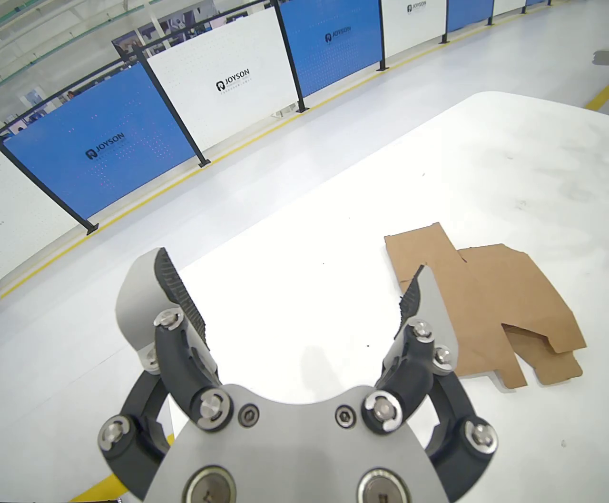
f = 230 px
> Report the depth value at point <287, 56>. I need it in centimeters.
Roughly 239.3 cm.
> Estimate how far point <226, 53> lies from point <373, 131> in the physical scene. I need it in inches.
I'd say 63.4 in.
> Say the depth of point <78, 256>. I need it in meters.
Looks like 1.920 m.
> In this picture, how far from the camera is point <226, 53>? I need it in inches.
Close to 82.4 in.
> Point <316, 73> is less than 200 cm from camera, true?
no
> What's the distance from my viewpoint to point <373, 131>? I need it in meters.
It's 1.981 m away.
